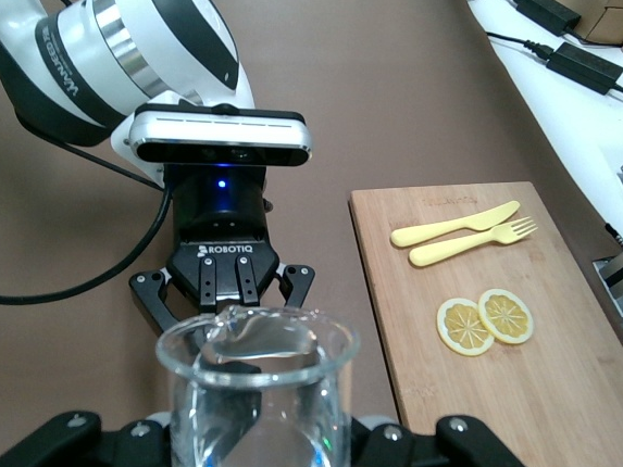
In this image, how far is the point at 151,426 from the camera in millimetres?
111

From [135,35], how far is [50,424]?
25.3cm

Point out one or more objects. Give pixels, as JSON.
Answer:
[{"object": "beaker", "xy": [254, 402]}]

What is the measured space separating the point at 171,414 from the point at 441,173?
50.2cm

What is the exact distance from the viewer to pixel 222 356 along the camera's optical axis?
141 mm

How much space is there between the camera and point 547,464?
0.35 metres

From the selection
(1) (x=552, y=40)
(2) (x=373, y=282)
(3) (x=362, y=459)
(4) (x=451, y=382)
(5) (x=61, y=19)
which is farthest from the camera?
(1) (x=552, y=40)

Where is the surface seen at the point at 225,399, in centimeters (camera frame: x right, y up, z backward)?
(-2.4, -4.6, -11.5)

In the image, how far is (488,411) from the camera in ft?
1.22

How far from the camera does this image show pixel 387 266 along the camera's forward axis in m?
0.45

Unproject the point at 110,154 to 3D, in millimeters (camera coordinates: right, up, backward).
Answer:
(-252, 98, -522)

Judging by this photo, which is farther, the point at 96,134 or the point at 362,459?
the point at 96,134

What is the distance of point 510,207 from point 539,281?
0.10m

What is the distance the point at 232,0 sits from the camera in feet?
2.44

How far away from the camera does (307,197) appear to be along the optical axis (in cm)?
51.1

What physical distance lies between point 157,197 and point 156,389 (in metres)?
0.22

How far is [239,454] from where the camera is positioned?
11.3cm

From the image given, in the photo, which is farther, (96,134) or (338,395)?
(96,134)
